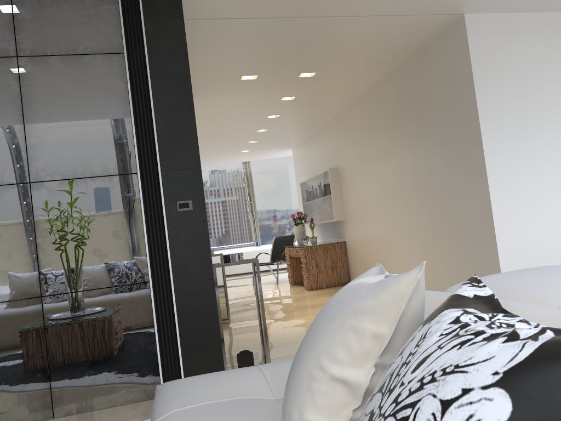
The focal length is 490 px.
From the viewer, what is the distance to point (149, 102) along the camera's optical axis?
11.6 ft

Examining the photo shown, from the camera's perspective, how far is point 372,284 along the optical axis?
1.06 metres

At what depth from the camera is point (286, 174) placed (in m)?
13.4

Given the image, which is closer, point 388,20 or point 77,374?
point 77,374

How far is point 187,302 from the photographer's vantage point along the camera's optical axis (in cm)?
348

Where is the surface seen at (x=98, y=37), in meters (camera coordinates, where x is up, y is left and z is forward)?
(1.24, 1.30, 3.47)

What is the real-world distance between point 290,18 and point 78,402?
3.46m

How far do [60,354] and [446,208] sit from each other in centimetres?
399

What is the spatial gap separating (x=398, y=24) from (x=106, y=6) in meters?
2.70

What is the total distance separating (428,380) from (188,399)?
4.45 ft

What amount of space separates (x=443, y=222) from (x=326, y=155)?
3.81 metres

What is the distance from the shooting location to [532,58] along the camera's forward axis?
4.78 m

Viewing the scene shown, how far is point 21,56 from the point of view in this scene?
3.36m

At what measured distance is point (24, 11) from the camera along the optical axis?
11.1 feet

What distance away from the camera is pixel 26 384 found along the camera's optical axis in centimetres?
321

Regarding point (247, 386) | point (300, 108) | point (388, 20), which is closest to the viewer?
point (247, 386)

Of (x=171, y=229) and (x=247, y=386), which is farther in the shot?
(x=171, y=229)

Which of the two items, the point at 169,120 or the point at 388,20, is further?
the point at 388,20

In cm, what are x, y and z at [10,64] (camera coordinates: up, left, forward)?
(100, 185, 333)

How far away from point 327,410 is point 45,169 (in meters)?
2.99

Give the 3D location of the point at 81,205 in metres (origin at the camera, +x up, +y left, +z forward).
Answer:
(0.03, 1.38, 3.37)

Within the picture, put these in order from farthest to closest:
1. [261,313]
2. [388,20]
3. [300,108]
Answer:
[300,108], [388,20], [261,313]

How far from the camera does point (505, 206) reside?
181 inches
